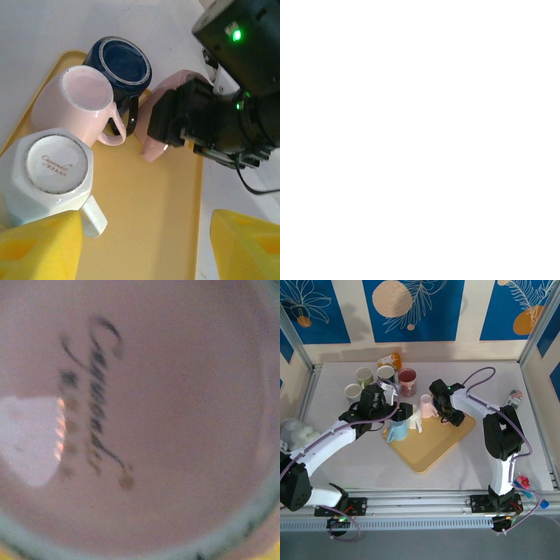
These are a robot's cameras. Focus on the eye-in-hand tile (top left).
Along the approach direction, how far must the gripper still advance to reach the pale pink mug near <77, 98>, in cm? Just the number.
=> 14.3
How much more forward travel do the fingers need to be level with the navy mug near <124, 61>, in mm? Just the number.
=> 239
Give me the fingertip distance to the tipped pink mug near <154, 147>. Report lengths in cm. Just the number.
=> 19.9
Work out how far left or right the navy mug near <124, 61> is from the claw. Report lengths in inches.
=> left: 1.0
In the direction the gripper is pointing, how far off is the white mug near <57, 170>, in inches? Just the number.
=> 3.1
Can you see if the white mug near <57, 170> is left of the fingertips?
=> yep
